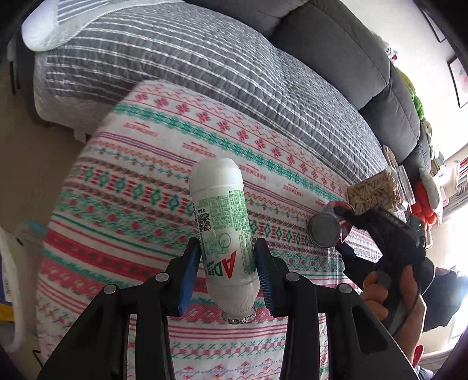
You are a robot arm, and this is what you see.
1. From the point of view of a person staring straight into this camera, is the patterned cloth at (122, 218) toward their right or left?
right
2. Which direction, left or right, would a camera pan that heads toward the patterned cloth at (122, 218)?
left
